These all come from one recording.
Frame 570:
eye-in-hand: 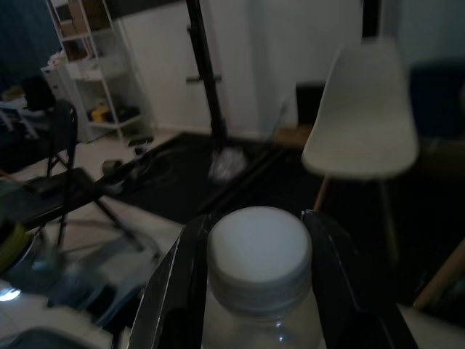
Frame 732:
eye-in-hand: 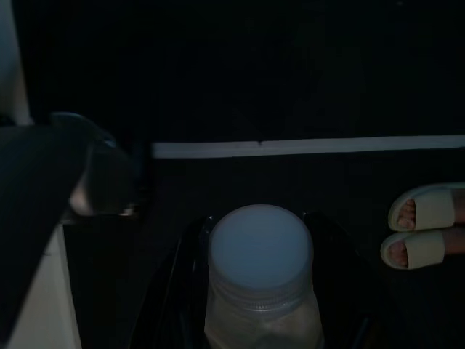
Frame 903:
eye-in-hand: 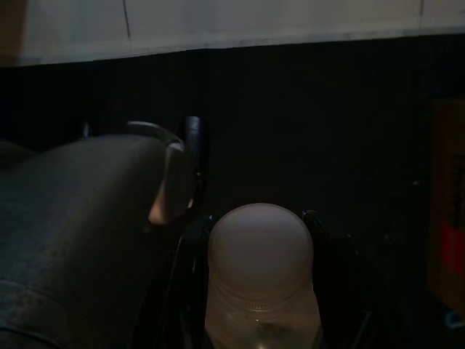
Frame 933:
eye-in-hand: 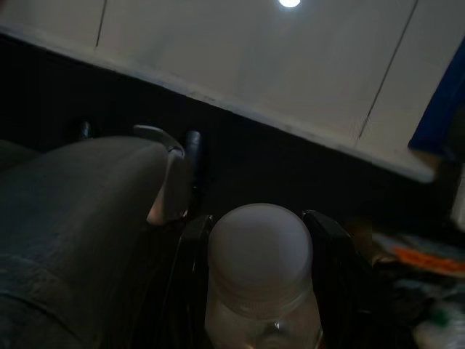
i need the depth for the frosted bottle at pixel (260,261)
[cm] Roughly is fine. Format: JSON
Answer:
{"estimate_cm": 9}
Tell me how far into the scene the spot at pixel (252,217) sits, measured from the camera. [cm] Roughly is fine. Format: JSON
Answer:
{"estimate_cm": 10}
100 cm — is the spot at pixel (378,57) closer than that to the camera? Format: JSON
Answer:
{"estimate": true}
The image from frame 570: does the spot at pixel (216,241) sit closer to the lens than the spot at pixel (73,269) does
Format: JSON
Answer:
{"estimate": true}
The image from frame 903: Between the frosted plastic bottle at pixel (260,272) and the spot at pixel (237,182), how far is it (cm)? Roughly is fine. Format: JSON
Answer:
{"estimate_cm": 55}
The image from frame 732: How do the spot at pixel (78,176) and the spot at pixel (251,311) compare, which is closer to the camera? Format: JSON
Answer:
{"estimate": "spot at pixel (251,311)"}
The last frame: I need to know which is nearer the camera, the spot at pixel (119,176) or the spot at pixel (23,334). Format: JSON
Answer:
{"estimate": "spot at pixel (23,334)"}
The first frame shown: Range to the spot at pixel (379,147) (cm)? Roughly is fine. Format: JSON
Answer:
{"estimate_cm": 88}
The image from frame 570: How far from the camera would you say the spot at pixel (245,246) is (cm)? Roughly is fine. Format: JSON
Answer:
{"estimate_cm": 8}
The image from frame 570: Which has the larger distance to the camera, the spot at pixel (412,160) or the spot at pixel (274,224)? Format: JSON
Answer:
{"estimate": "spot at pixel (412,160)"}
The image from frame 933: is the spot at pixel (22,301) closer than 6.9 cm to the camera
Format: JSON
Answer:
{"estimate": false}
